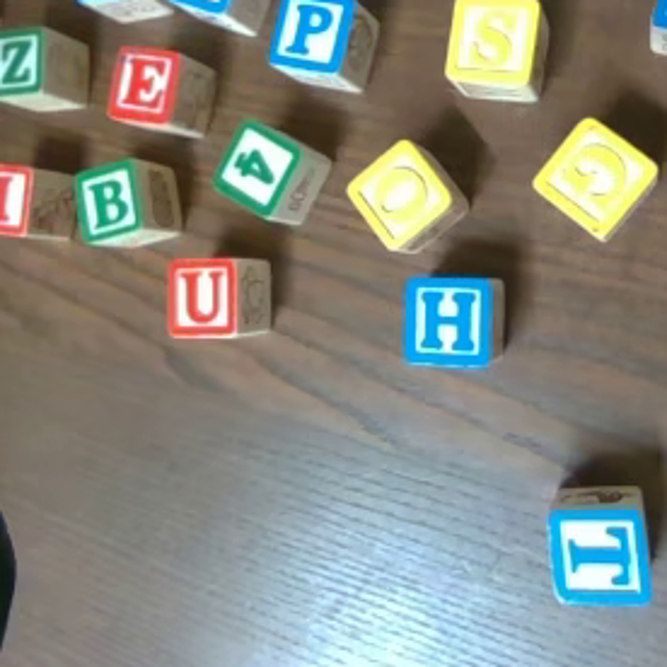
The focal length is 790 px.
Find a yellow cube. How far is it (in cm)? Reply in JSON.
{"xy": [598, 175], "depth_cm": 25.8}
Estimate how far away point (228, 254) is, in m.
0.335
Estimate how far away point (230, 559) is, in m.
0.328
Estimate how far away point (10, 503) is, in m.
0.366
